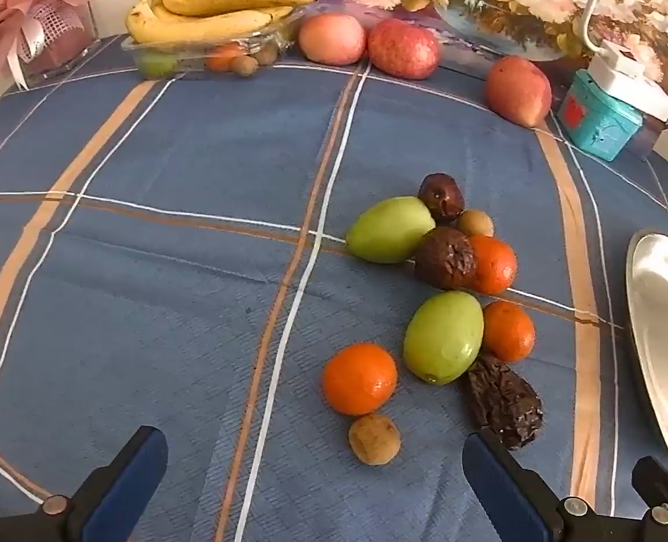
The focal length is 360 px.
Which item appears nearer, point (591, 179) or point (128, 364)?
point (128, 364)

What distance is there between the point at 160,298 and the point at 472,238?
0.191 metres

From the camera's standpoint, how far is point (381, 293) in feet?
0.686

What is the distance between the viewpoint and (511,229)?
0.245 meters

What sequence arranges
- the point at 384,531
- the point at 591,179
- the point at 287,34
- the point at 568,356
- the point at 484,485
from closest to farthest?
the point at 484,485 → the point at 384,531 → the point at 568,356 → the point at 591,179 → the point at 287,34

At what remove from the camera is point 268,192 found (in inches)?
9.57

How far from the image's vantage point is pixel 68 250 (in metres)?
0.209

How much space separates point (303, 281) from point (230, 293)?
4.3 centimetres

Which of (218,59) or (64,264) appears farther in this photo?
(218,59)

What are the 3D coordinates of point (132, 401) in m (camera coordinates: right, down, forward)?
(-0.110, 0.069, 0.163)

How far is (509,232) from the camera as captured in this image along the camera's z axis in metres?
0.244

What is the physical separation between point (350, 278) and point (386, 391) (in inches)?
3.03

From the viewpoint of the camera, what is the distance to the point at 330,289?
0.207 m

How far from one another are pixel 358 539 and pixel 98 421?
15.6 centimetres

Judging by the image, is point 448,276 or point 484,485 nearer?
point 484,485

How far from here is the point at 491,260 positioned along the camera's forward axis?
19.3 centimetres

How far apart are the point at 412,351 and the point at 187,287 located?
134 mm

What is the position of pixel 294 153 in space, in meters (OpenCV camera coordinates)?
(-0.030, -0.092, 0.265)

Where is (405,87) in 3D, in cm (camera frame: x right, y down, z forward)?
(7.6, -19.4, 33.3)

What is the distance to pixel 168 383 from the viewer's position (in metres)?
0.170

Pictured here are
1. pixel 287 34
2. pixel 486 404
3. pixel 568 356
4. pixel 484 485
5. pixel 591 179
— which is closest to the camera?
pixel 484 485

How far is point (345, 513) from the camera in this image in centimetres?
14.4

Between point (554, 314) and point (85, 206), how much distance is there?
358 millimetres
